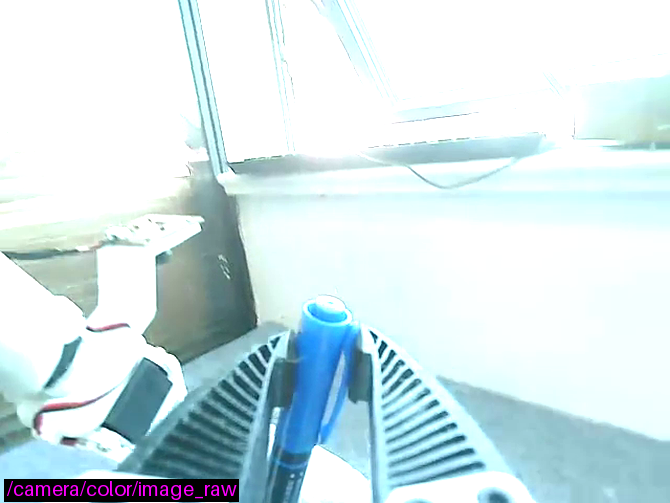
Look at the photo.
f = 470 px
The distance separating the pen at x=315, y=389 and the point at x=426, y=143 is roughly 435 mm.
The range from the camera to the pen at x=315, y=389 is 130 mm.
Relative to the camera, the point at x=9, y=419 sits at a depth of 632 mm.
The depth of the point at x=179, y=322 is 821 mm.
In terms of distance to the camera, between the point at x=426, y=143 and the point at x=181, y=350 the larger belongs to the point at x=181, y=350.
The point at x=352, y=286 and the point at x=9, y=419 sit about 498 mm from each other.
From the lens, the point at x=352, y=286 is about 704 mm away.
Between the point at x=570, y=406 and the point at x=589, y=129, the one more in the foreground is the point at x=589, y=129.
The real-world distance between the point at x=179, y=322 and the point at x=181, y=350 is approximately 50 mm.
